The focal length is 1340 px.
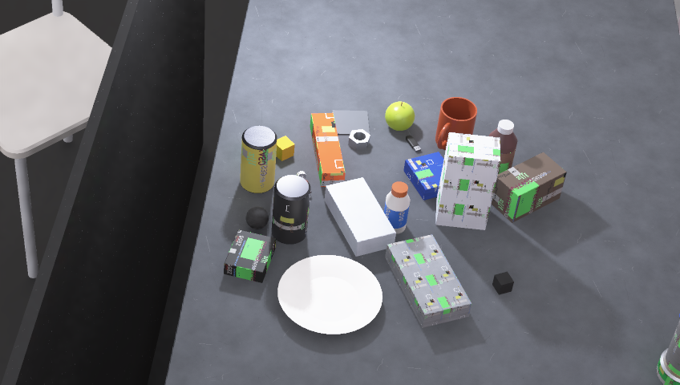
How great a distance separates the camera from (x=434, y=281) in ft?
7.839

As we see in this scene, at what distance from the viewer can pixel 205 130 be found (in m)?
4.026

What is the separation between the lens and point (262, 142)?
249.0cm

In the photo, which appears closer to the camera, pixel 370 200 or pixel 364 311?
pixel 364 311

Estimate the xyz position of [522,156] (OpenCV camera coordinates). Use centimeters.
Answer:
(36.9, -7.4, 270.5)

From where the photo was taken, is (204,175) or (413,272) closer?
(413,272)

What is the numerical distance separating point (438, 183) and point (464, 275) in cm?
21.5

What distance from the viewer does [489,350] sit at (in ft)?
7.660

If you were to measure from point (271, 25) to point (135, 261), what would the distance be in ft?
1.958

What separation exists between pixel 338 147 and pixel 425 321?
0.444 metres

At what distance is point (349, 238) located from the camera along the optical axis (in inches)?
97.62

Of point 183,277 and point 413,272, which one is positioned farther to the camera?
point 183,277

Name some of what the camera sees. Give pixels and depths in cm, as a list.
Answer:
- box [528,187]: 253.3 cm
- tile [350,121]: 273.3 cm

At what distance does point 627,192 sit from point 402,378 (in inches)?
26.59

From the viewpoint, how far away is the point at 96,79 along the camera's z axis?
3.444 m

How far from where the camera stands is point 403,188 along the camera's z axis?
246.3cm

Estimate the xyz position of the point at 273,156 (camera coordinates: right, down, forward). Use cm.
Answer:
(-12.6, -6.8, 251.1)

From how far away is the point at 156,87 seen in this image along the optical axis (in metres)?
2.914
